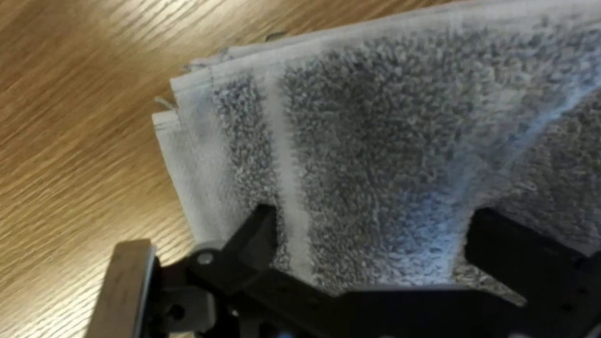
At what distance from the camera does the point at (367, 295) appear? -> About 3.5 inches.
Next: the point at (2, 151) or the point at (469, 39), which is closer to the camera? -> The point at (469, 39).
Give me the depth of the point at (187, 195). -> Looks like 6.6 inches.
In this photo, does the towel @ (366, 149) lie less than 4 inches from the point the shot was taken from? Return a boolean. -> false
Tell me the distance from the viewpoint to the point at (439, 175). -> Close to 5.6 inches.
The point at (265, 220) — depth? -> It's 5.1 inches away.
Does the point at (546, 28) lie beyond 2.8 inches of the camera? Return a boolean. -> true
